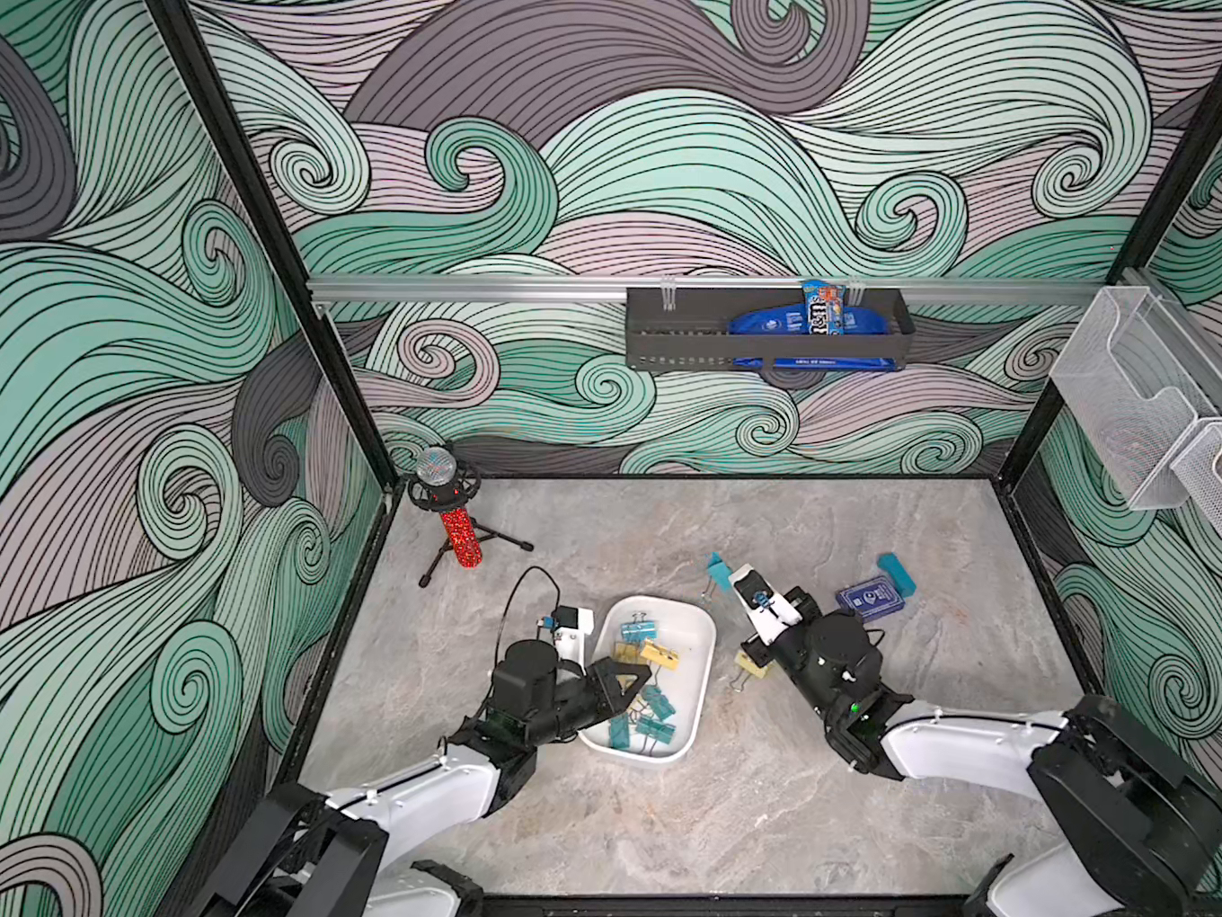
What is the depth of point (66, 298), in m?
0.61
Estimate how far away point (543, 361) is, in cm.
108.9
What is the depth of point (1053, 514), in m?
1.15
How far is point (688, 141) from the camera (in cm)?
84.3
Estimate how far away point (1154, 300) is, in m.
0.86
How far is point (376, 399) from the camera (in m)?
1.14
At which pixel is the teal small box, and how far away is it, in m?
(903, 582), 1.066 m
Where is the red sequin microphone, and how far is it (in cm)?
(442, 485), 87.6 cm
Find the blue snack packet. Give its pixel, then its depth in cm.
(824, 300), 92.1 cm
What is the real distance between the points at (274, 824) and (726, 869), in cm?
53.9
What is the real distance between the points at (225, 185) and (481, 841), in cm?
89.2
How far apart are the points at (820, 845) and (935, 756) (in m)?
0.30
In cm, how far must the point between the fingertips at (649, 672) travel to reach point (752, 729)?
18.7
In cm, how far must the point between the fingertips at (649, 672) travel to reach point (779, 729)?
21.7
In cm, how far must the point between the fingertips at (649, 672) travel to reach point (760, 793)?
21.9
